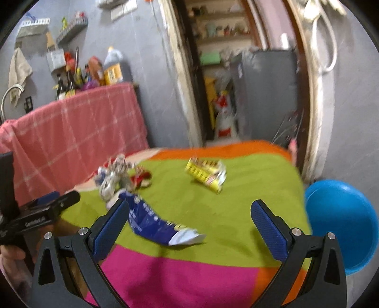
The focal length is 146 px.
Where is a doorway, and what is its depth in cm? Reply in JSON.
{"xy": [220, 82], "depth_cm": 146.8}
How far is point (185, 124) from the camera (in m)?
0.73
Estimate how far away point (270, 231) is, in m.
0.07
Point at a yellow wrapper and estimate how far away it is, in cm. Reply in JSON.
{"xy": [206, 174], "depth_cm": 22.1}
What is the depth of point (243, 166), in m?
0.24
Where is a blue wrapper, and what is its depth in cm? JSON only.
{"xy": [153, 222], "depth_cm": 17.5}
